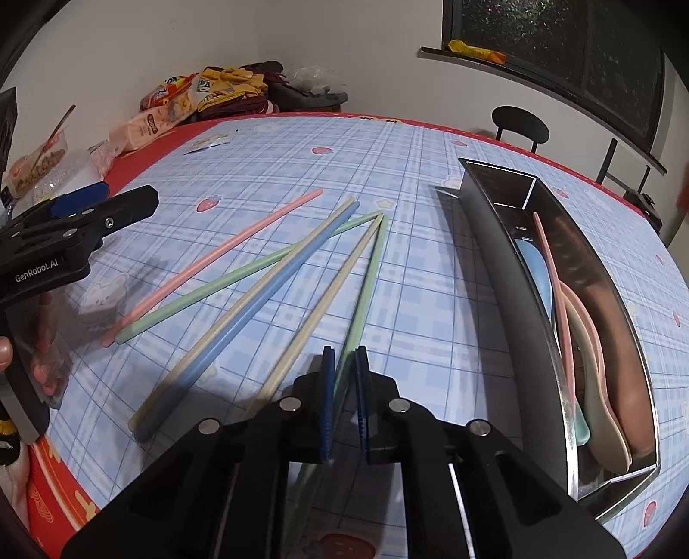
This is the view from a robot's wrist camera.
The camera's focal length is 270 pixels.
Camera distance of the long steel tray at (507, 280)?
Answer: 13.7 centimetres
Looking at this photo, what's the depth of the pink chopstick at (213, 255)?
Answer: 17.9 centimetres
please estimate depth for the blue chopstick at (259, 297)
Answer: 15.4 centimetres
What distance is there between point (267, 191) and the cream chopstick at (327, 297)?
Answer: 14.6 centimetres
The green chopstick at (365, 288) — depth?
Answer: 16.2 centimetres
Is point (122, 218) or the cream chopstick at (327, 297) the nearer one?
Answer: point (122, 218)
Determine whether point (142, 188) is located at a distance greater than 20 centimetres from the camera. True or false?
Answer: false
